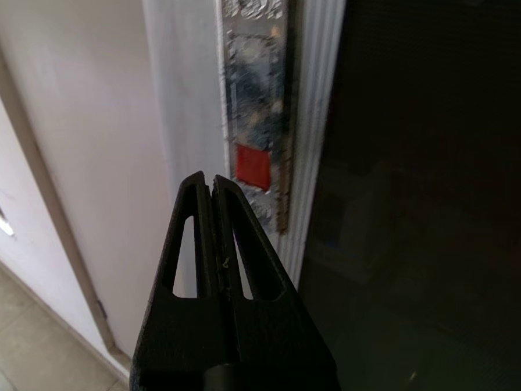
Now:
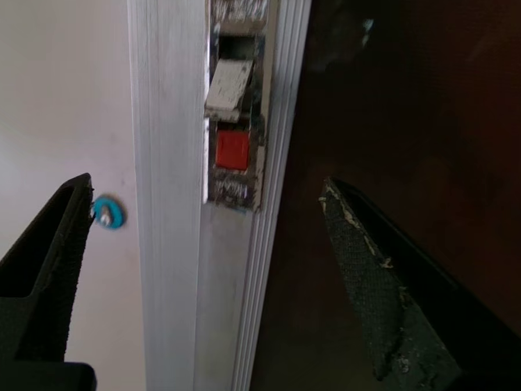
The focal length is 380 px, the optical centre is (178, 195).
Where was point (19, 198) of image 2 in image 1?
[113, 137]
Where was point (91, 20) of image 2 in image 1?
out of view
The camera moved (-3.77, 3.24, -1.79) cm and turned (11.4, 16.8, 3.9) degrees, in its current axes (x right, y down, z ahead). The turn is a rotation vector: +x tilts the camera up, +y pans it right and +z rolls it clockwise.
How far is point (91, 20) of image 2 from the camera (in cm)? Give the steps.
Same point in image 1: out of view, so can't triangulate
Depth ~ 39.3 cm
